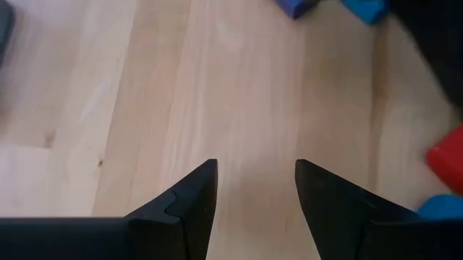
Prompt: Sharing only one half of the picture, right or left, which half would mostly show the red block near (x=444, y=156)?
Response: Right.

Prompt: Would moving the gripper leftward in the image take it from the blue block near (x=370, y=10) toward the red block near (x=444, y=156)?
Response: No.

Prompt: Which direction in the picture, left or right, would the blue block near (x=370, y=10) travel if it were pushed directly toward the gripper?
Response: Left.

